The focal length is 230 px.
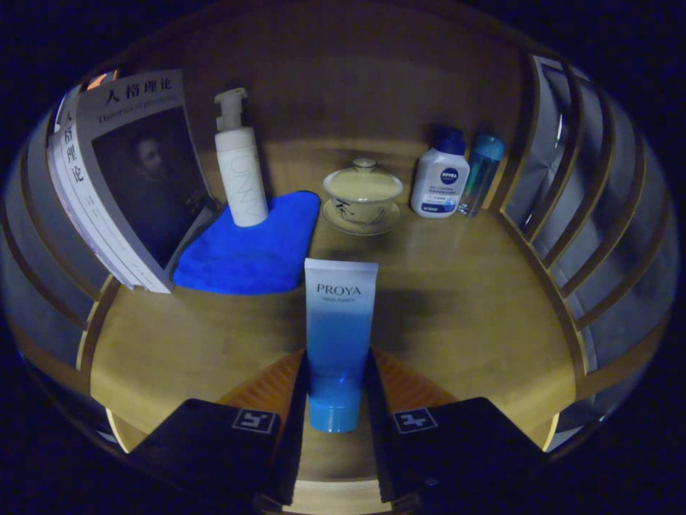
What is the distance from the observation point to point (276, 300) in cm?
17.9

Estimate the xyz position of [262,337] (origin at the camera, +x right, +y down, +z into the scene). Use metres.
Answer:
(-0.060, 0.068, 0.154)

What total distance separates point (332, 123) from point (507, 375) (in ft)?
1.025

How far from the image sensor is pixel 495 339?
14.8 centimetres

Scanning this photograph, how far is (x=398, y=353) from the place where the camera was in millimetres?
147

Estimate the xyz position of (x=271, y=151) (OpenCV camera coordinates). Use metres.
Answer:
(-0.079, -0.135, 0.222)

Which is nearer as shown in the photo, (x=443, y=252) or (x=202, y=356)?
(x=202, y=356)

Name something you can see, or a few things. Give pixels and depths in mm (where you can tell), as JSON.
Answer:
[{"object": "white pump bottle", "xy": [239, 167], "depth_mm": 191}, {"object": "pale lidded tea bowl", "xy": [364, 190], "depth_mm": 197}, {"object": "wooden counter", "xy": [471, 301], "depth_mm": 179}, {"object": "blue cloth", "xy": [253, 247], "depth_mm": 200}, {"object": "slatted side wall", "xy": [48, 236]}, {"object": "teal cap", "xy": [489, 147], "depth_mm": 195}]

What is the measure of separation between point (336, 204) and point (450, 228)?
0.478ft

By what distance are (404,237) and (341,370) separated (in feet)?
0.561

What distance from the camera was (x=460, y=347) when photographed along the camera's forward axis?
0.481 ft

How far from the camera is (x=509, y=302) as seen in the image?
0.174 m

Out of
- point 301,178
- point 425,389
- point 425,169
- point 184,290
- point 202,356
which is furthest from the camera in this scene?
point 301,178

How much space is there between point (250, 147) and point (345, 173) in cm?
10.0

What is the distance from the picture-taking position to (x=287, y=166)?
23.8 centimetres

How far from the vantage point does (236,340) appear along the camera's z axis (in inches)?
5.92

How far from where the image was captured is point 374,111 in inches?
7.53
